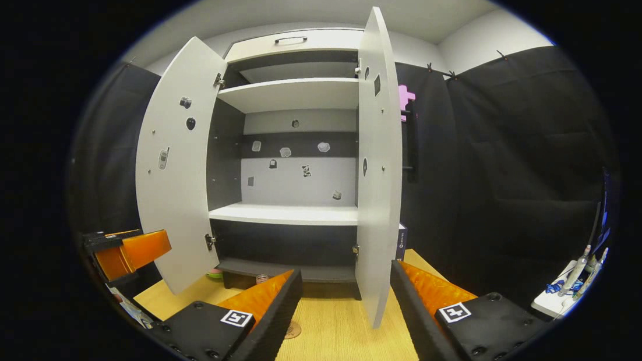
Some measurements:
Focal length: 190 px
In the depth comparison of the surface at (309, 175) and the surface at (267, 321), the closer one is the surface at (267, 321).
In the depth comparison of the surface at (405, 240) and the surface at (376, 104), the closer one is the surface at (376, 104).
In the depth comparison of the surface at (232, 150) and the surface at (203, 183), the closer one is the surface at (203, 183).
Along the camera's viewing axis, the surface at (395, 299) is 493 millimeters out.
The distance from the surface at (309, 175) to the surface at (395, 299) is 675 millimeters.
